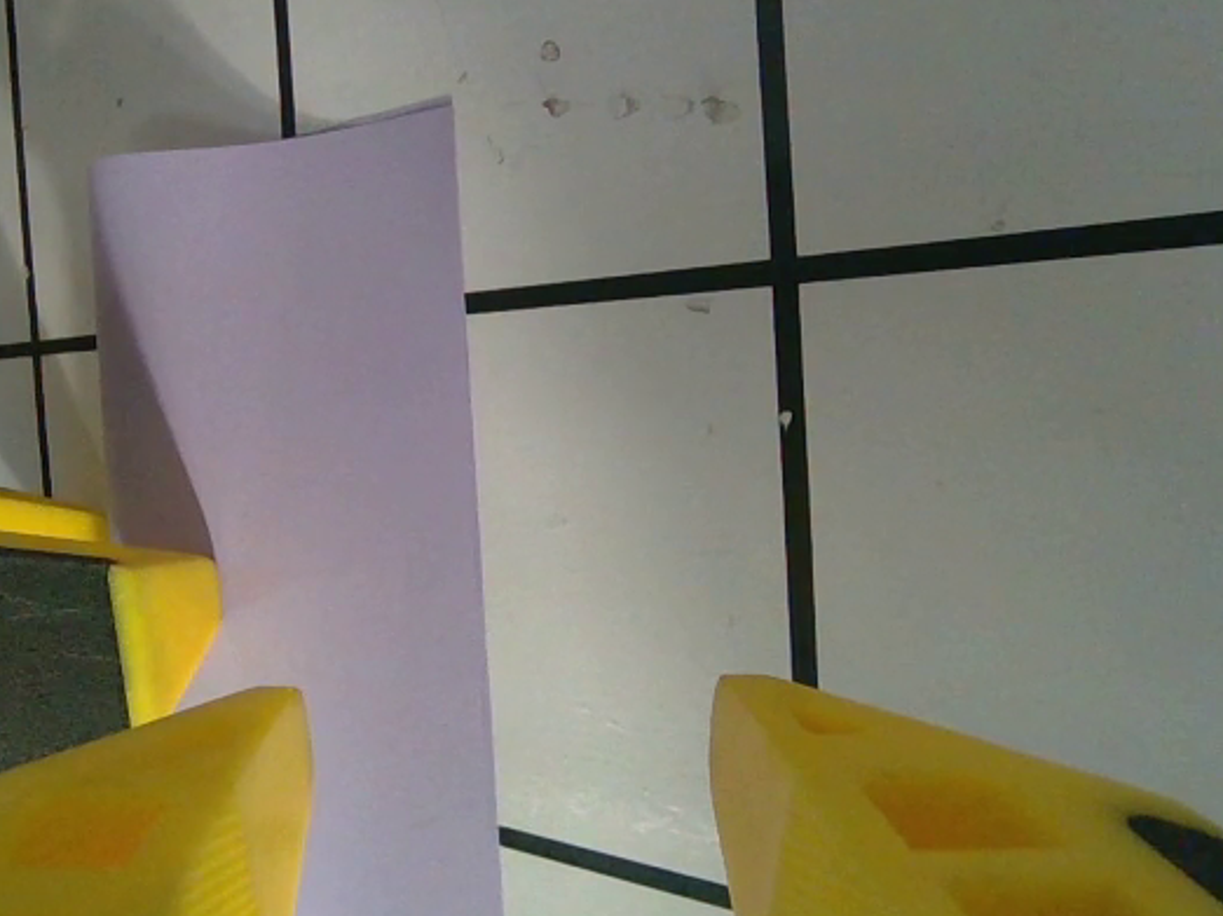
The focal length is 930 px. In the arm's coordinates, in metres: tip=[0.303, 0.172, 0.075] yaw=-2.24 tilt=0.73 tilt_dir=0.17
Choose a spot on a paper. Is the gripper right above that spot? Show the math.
Paper: pixel (284, 366)
Spot straight below the gripper: (728, 600)
Error right in the picture ≈ -0.095 m
Error up in the picture ≈ 0.040 m
Picture right, in the arm's axes = (cos(yaw), sin(yaw)) = (cos(-2.24), sin(-2.24)) = (-0.620, -0.784)
Picture up, in the arm's axes = (-sin(yaw), cos(yaw)) = (0.784, -0.620)
Move = error right × picture right + error up × picture up = -0.095 × (-0.620, -0.784) + 0.040 × (0.784, -0.620) = (0.090, 0.050) m
Goal = tip + move = (0.303, 0.172) + (0.090, 0.050) = (0.393, 0.222) m
Length of the move = √(0.090² + 0.050²) = 0.103 m
Lined up (within 0.02 m)? 0.103 ≥ 0.02, so no
